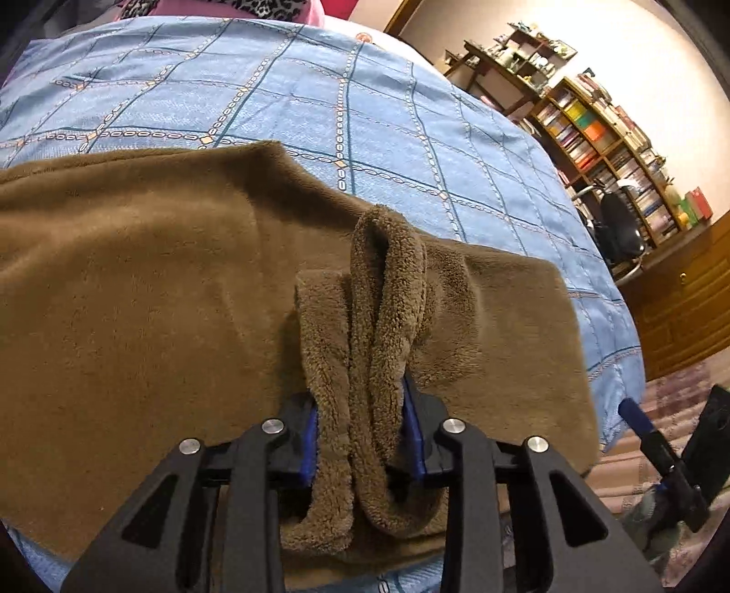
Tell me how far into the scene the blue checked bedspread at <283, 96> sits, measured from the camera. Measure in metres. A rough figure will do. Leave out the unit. 0.27
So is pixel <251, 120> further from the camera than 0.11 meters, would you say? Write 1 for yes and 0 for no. 1
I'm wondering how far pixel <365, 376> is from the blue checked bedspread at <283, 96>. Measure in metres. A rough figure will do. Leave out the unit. 0.34
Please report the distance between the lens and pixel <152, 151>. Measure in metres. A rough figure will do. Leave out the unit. 0.13
